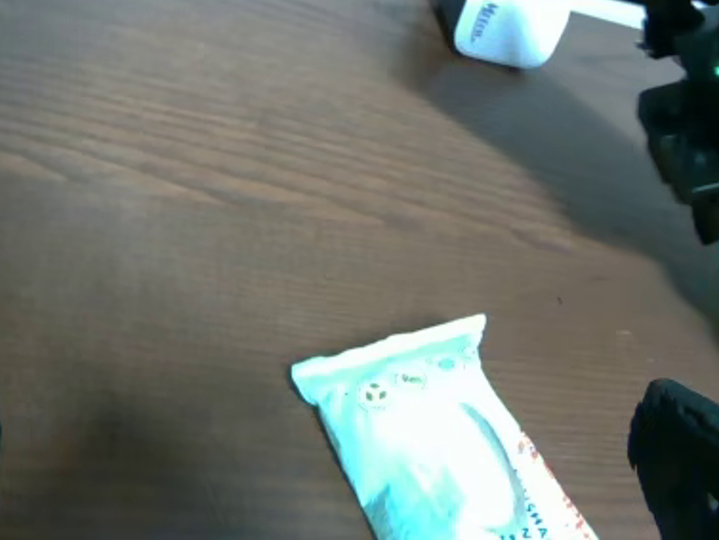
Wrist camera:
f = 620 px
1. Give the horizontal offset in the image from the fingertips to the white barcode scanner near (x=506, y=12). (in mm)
131 millimetres to the right
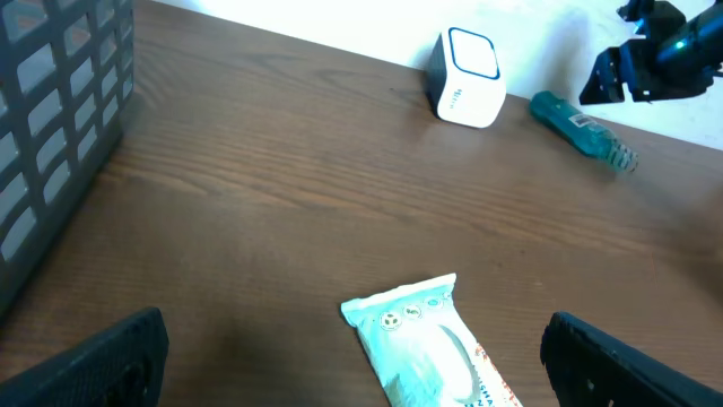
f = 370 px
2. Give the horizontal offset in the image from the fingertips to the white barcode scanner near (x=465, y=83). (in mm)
126 millimetres to the right
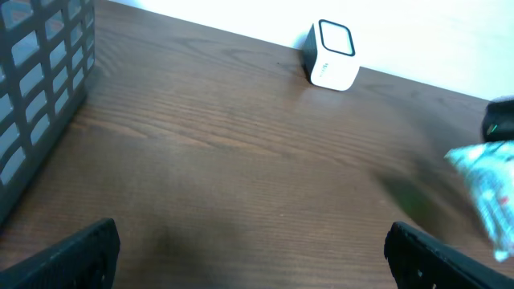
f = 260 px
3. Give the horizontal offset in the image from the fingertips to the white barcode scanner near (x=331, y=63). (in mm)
127 millimetres to the right
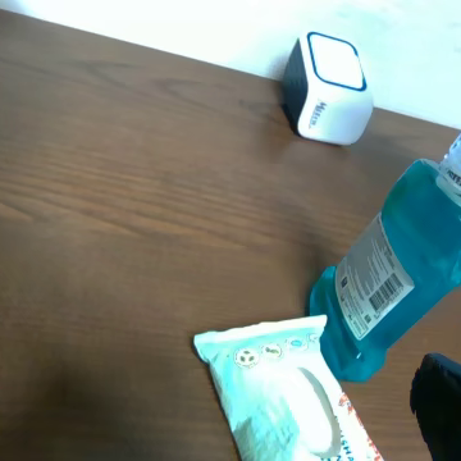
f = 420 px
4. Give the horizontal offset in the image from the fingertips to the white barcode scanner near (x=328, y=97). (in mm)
129 millimetres to the right
